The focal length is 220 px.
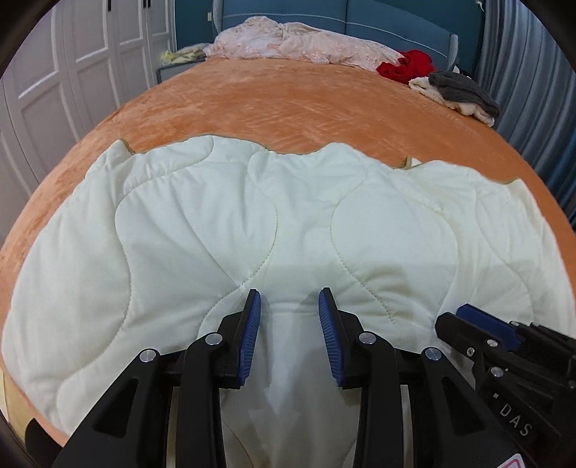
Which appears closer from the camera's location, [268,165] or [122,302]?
[122,302]

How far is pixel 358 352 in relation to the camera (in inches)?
2.73

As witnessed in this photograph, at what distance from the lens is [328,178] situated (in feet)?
0.531

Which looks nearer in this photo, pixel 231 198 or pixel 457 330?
pixel 457 330

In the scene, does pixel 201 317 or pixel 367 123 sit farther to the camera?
pixel 367 123

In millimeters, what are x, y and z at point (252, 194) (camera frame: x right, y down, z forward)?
(-23, -26, 146)

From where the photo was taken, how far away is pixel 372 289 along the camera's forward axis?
11.5 centimetres

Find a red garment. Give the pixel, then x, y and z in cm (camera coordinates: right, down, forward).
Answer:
(407, 65), at (68.5, -98.1, 88.0)

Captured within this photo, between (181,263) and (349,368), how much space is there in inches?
3.79

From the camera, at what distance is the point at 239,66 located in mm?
744

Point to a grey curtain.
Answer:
[533,89]

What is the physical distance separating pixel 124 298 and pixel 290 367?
0.093m

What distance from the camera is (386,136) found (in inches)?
13.19

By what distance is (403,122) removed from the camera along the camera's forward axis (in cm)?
40.7

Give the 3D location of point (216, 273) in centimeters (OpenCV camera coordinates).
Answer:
(-3.9, 2.1, 11.5)

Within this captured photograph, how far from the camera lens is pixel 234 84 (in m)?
0.503

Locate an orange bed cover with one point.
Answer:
(288,100)

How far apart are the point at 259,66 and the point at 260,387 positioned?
39.80 inches

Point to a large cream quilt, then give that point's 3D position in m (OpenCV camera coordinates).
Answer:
(215, 223), at (-0.043, -0.006, 0.129)

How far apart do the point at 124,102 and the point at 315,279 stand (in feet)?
5.344

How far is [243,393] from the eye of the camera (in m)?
0.081
